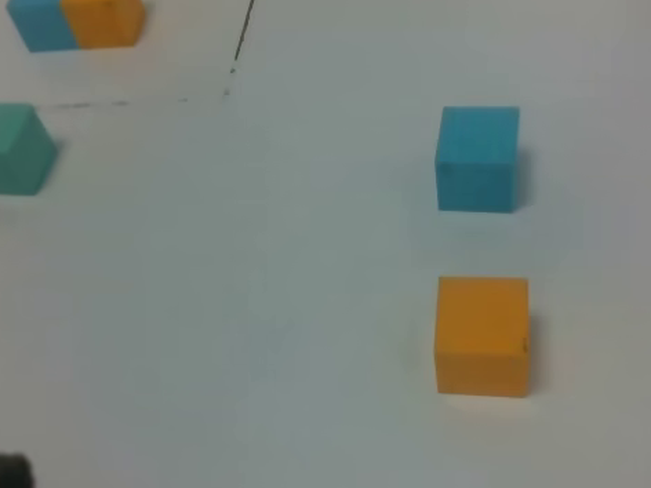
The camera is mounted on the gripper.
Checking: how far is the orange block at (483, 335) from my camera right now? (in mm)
Roughly 352 mm.
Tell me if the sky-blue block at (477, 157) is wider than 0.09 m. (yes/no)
No.
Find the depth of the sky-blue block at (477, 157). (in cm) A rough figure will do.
Roughly 41 cm.
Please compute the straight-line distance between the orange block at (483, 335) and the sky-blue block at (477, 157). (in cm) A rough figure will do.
Roughly 10 cm.
